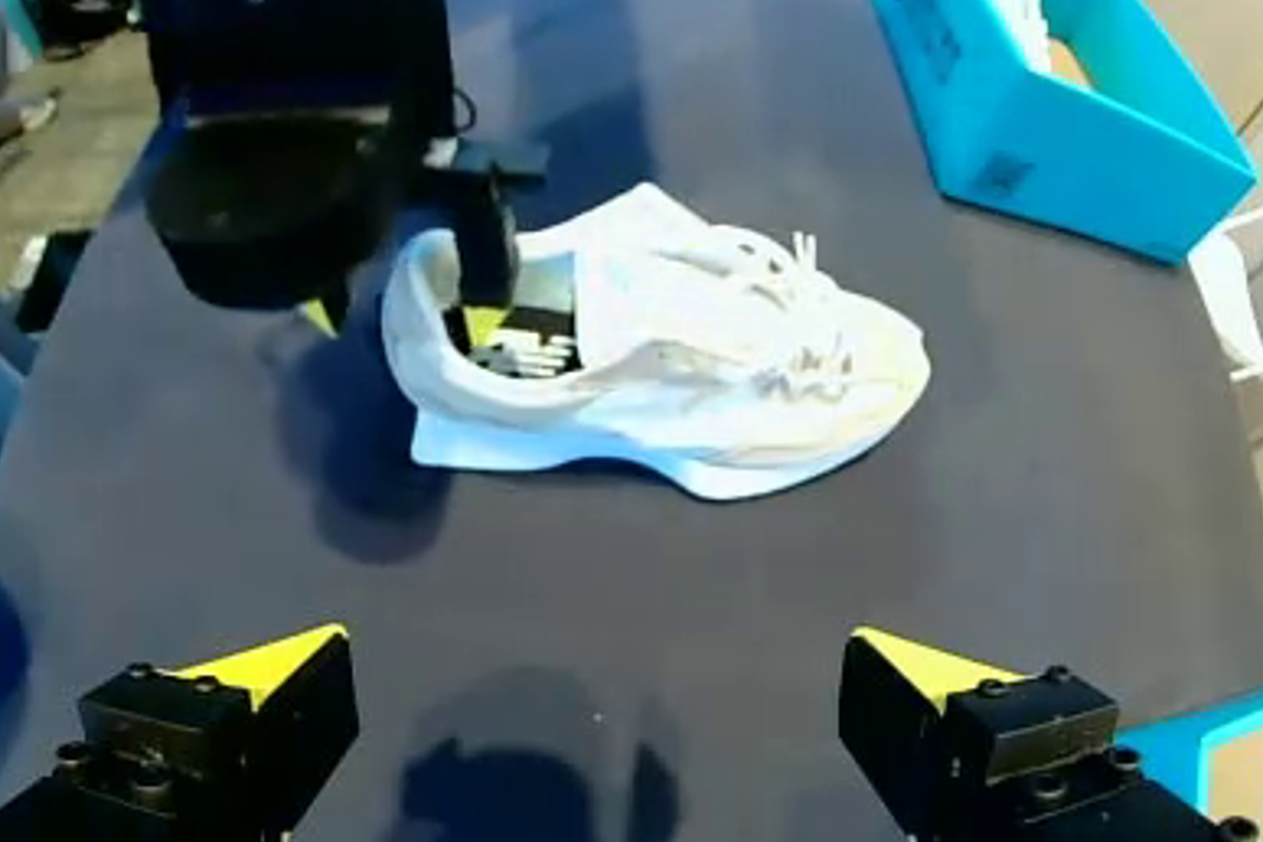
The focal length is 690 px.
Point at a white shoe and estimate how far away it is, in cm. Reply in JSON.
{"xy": [732, 373], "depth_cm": 29.0}
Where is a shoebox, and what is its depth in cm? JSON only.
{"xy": [1130, 161], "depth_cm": 40.2}
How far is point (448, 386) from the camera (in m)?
0.288
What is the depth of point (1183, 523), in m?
0.374
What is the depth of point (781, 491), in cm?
36.4
